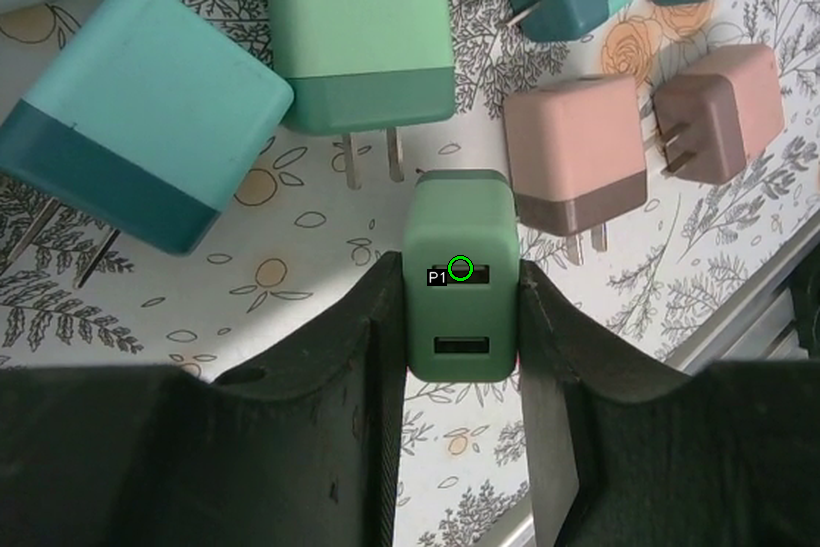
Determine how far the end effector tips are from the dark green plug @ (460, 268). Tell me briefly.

I estimate 1.0 inches.

